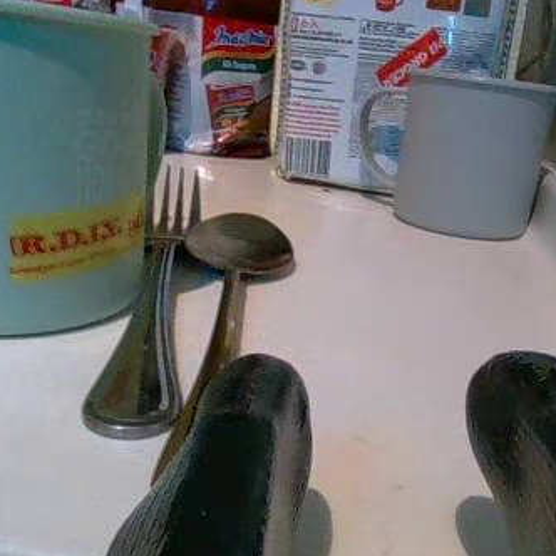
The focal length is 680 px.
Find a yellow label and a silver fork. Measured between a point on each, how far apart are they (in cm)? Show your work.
Yellow label: at (67, 241), depth ≈ 17.4 cm
Silver fork: at (134, 397), depth ≈ 15.1 cm
Gap in the image plane ≈ 4.5 cm
Depth gap = 17.4 − 15.1 = 2.3 cm
Distance = √(gap in the image plane² + depth gap²) = √(4.5² + 2.3²) = 5.1 cm
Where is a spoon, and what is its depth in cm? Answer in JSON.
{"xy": [238, 245], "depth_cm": 25.6}
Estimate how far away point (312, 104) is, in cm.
42.8
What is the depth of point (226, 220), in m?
0.273
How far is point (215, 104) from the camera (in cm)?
50.0
